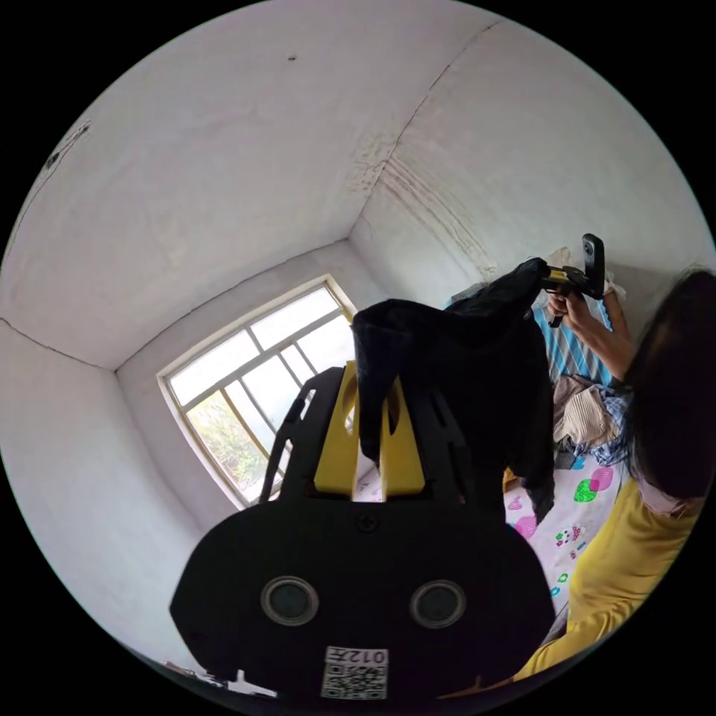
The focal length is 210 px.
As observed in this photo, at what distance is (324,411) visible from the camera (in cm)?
8.8

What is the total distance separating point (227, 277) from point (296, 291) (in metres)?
0.896

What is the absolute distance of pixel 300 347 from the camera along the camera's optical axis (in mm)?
2532

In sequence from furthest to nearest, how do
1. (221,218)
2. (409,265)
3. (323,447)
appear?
(409,265), (221,218), (323,447)

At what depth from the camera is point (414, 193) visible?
1572 millimetres

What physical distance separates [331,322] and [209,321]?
155.1 centimetres

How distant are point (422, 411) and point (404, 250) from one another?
2442 mm

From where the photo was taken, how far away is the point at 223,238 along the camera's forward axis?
58.66 inches

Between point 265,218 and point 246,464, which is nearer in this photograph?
point 265,218

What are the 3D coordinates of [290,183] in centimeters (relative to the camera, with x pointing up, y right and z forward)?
(158.3, -62.6, 136.0)

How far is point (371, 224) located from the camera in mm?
2239

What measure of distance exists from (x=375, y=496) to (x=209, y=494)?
200.9 cm

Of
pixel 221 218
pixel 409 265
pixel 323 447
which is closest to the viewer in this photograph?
pixel 323 447

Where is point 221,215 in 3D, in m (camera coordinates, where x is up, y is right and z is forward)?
(1.254, -1.179, 1.242)

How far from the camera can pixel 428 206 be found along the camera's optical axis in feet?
5.107

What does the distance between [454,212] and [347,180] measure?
111.8cm

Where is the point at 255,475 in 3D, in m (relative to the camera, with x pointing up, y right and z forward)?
(-1.368, -1.328, 2.205)

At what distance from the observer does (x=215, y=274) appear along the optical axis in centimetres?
185.2

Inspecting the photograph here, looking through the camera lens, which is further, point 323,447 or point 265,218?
point 265,218

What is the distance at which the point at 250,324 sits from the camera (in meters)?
2.392

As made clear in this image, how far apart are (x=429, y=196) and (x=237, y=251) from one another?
1967 millimetres

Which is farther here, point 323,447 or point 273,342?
point 273,342

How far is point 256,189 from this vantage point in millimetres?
1229
